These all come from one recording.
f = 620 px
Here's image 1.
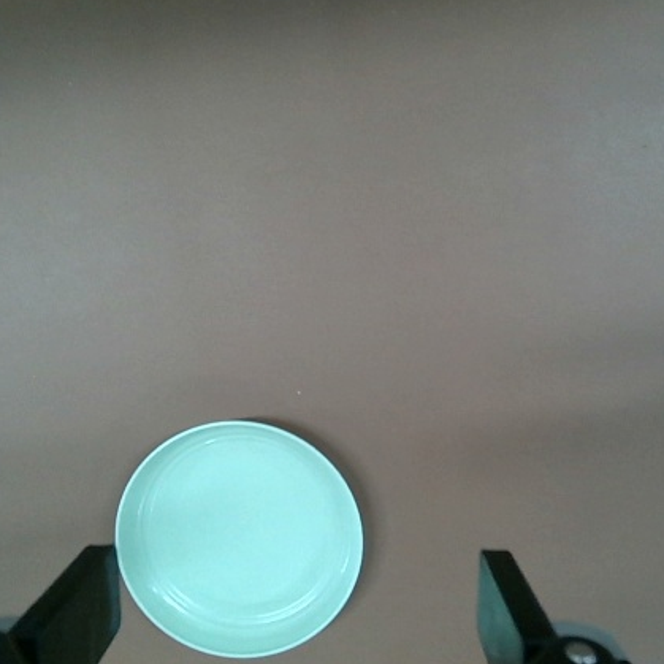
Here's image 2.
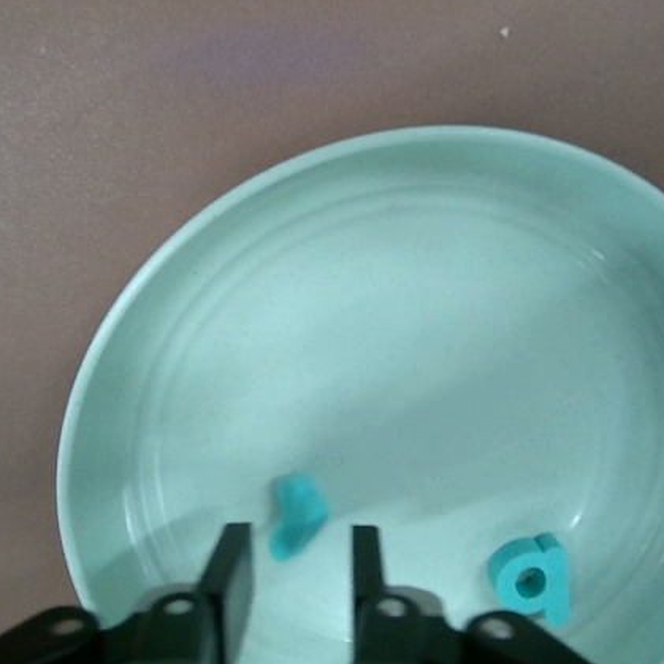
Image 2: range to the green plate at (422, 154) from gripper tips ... 4 in
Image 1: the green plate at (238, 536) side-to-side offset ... left 3 in
